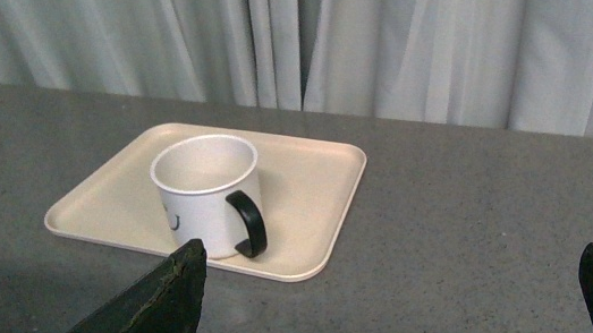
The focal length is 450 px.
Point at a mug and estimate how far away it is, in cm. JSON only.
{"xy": [209, 194], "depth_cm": 38.1}
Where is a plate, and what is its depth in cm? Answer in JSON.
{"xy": [316, 182], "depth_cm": 53.3}
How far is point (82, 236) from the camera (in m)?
0.450
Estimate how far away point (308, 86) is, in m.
0.677
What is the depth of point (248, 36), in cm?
64.8
